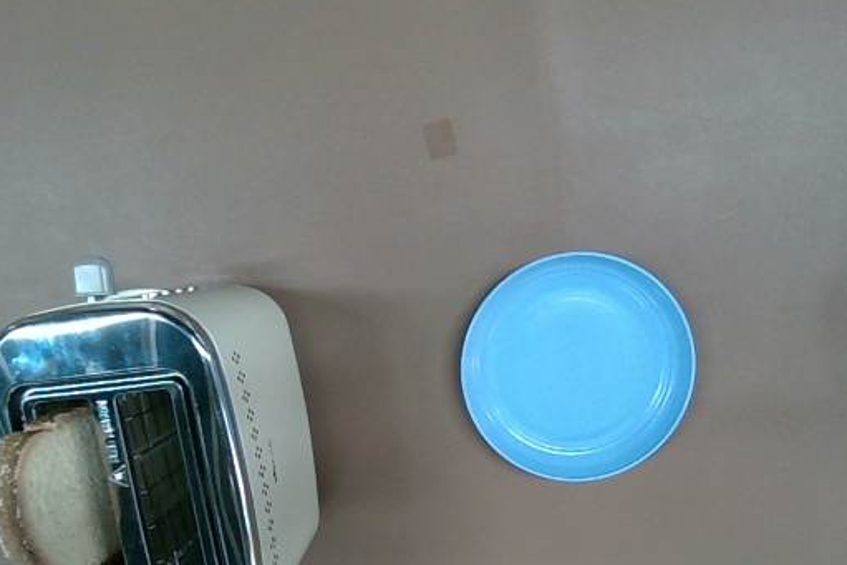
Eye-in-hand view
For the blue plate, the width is 19.9 cm.
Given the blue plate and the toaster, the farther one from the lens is the blue plate.
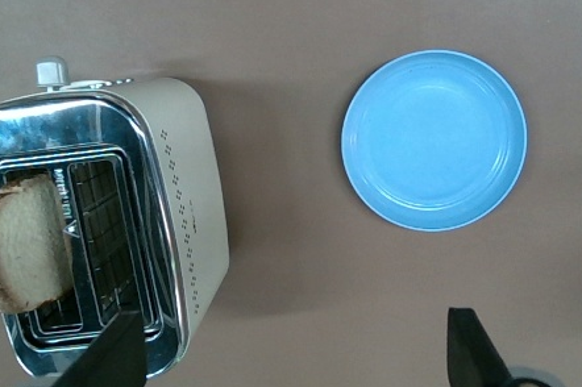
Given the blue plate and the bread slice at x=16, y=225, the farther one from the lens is the blue plate.
